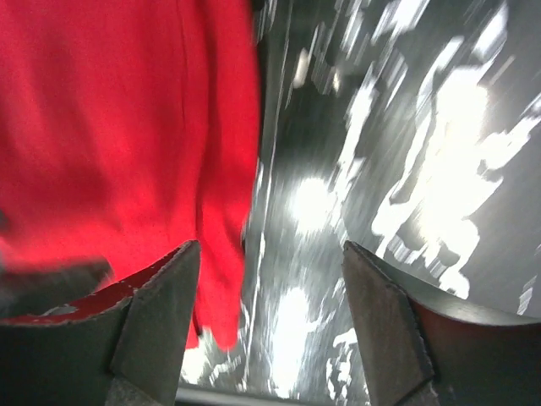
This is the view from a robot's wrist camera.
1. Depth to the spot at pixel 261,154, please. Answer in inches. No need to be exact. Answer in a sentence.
The camera sees the spot at pixel 261,154 at a depth of 7 inches.
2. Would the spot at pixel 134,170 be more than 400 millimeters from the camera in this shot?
No.
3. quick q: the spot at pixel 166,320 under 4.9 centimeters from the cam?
No.
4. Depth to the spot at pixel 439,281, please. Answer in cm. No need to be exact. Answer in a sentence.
The spot at pixel 439,281 lies at roughly 22 centimeters from the camera.
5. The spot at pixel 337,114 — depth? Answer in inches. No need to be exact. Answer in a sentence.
The spot at pixel 337,114 lies at roughly 7 inches from the camera.
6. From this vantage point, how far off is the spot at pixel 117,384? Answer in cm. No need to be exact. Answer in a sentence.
From where the picture was taken, the spot at pixel 117,384 is about 7 centimeters away.
